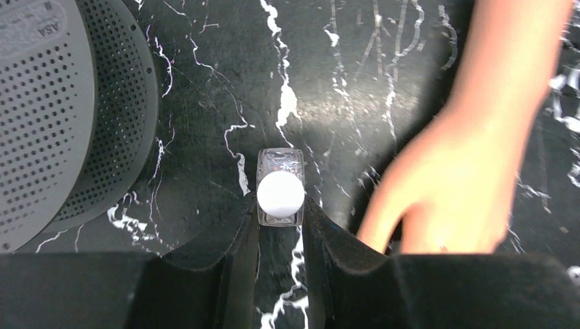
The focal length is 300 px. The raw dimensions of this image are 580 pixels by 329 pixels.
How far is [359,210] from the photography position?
206 millimetres

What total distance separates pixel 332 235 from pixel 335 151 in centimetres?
11.6

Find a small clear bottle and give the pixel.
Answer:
(280, 194)

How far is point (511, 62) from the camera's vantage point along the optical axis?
150 millimetres

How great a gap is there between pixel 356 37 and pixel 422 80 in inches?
2.06

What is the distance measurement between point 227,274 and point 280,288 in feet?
0.549

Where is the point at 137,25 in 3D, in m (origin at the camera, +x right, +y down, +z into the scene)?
(-0.100, -0.096, 0.200)

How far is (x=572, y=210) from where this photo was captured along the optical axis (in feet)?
0.644

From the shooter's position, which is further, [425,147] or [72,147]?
[425,147]

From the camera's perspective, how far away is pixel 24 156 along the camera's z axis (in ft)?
0.480

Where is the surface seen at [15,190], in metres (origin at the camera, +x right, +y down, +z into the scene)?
(-0.138, 0.012, 0.150)

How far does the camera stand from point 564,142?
192 millimetres

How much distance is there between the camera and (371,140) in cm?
20.0

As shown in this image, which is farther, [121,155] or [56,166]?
[121,155]

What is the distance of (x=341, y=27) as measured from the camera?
19.4 centimetres

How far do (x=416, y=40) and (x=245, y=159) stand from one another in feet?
0.455

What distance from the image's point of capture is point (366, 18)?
192mm

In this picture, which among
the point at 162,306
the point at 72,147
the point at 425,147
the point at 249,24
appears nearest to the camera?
the point at 162,306
